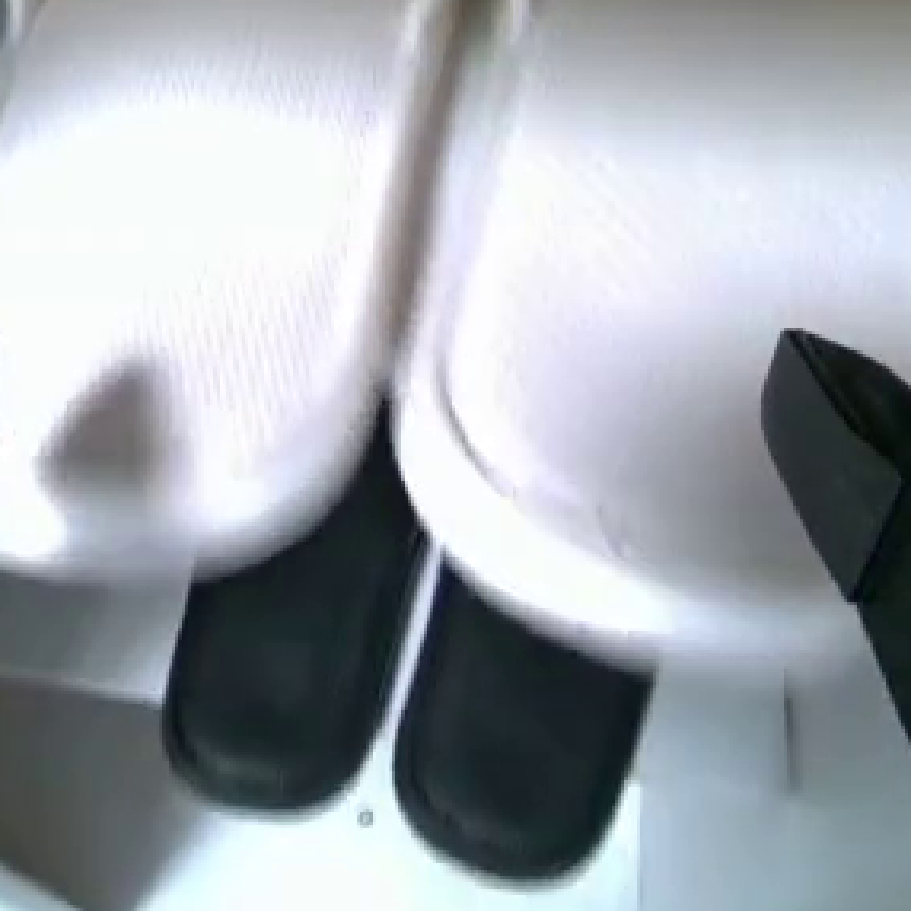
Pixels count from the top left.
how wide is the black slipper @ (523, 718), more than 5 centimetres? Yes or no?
Yes.
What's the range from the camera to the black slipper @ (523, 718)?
It's 370 millimetres away.
